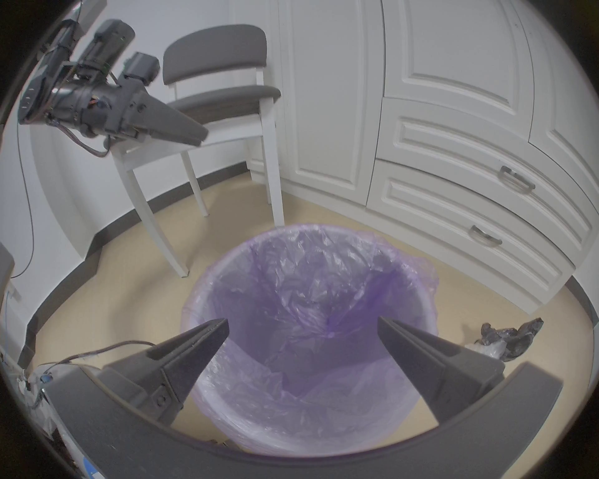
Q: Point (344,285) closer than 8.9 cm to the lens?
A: No
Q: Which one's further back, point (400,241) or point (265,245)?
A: point (400,241)
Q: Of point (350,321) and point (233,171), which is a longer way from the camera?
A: point (233,171)
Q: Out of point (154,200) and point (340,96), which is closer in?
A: point (340,96)
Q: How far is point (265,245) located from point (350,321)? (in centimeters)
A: 16.0
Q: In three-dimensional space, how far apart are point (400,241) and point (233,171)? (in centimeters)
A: 115.7
